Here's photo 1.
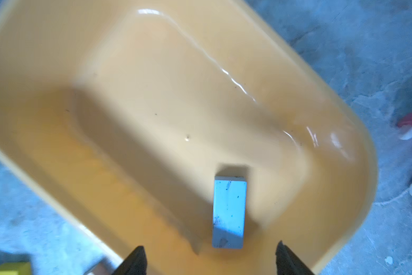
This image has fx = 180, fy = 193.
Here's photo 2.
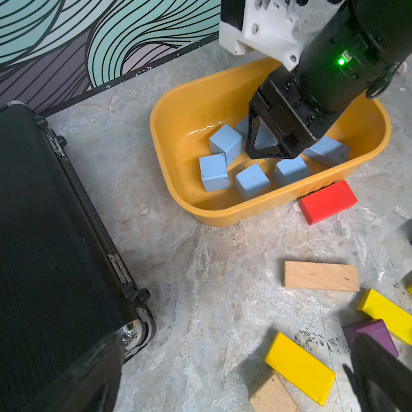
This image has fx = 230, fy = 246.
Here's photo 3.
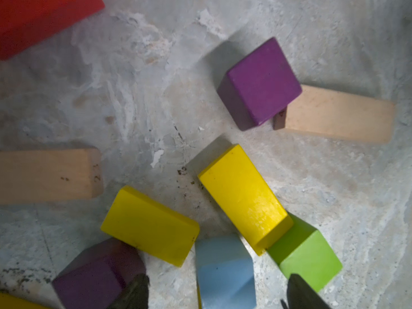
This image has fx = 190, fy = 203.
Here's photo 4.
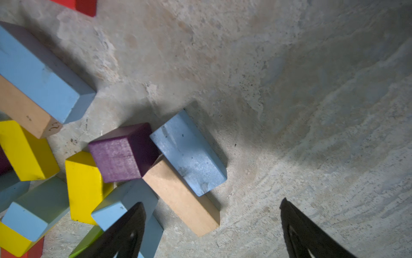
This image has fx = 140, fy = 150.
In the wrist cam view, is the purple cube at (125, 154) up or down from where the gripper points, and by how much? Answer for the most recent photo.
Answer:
0.032 metres up
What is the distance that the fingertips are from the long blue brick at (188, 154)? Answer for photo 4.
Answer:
0.038 metres
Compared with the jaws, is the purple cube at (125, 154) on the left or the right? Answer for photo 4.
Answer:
left
